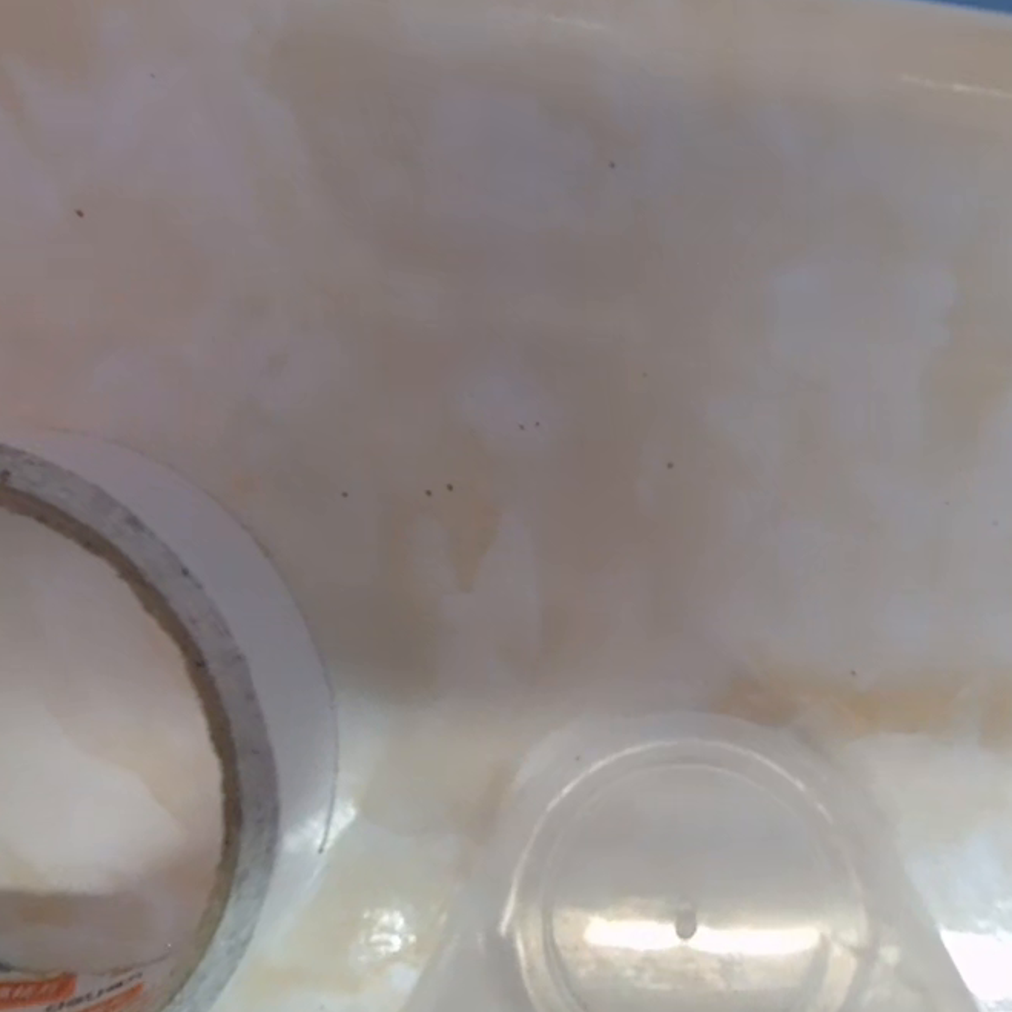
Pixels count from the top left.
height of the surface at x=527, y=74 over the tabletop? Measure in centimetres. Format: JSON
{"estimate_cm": 0.0}
